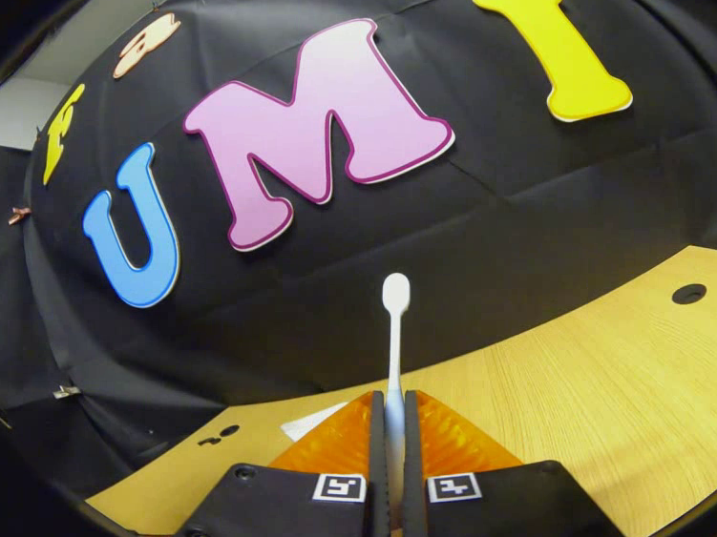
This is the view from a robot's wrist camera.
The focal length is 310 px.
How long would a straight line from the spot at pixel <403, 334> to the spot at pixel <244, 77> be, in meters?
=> I'd say 0.541 meters.
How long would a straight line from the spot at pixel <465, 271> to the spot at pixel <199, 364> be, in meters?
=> I'd say 0.598 meters.
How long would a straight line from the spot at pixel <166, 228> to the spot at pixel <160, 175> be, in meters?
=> I'd say 0.114 meters.
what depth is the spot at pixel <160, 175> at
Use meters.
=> Estimated at 0.458 meters.
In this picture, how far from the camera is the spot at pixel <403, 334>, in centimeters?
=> Close to 46.2 centimeters.
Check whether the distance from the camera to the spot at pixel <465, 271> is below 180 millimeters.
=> no
